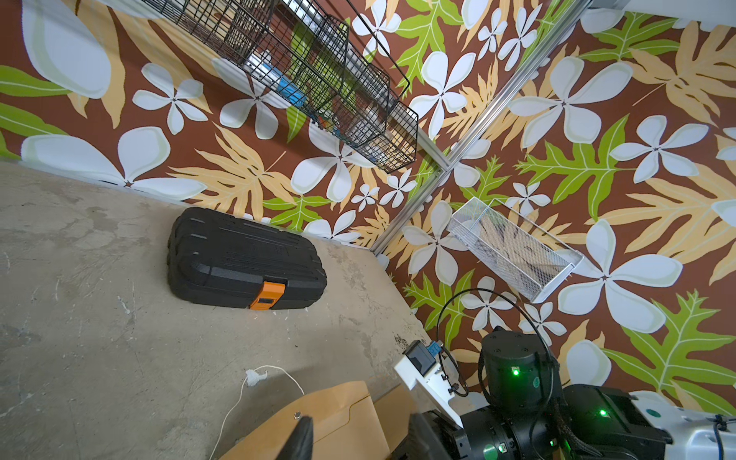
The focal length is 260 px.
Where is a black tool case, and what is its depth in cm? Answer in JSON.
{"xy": [228, 254], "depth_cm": 36.2}
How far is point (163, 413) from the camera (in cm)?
25.1
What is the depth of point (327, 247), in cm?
71.8
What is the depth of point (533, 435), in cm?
27.7
